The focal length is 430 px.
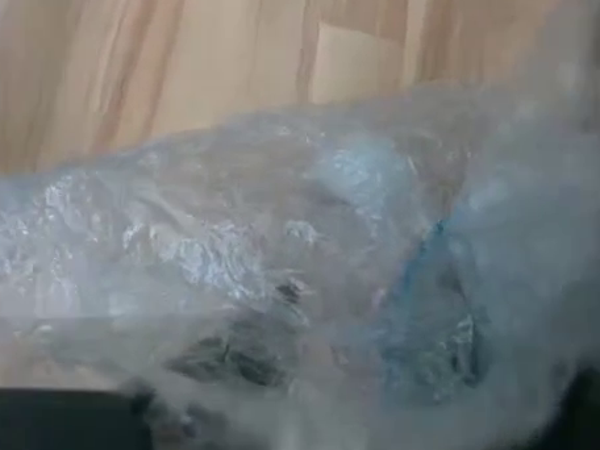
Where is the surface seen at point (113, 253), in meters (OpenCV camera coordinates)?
(-0.075, 0.011, 0.177)

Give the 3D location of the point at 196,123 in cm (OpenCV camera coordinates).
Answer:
(-4.8, -4.8, 20.2)

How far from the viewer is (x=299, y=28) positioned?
8.58 inches

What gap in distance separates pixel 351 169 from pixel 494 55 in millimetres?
119

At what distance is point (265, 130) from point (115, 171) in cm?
6.7

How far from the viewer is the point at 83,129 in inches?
7.69

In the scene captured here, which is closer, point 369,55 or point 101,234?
point 101,234

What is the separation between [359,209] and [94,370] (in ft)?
0.41

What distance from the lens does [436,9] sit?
0.23 m

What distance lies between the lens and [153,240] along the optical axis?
17.8cm

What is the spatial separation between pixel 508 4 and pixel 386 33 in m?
0.08

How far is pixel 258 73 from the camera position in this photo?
21.1 cm

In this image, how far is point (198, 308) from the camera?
0.18m

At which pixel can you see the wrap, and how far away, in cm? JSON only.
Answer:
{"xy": [236, 249], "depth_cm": 18.0}

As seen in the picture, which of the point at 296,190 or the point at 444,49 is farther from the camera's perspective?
the point at 444,49

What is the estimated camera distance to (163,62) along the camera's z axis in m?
0.20

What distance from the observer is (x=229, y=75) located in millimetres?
209
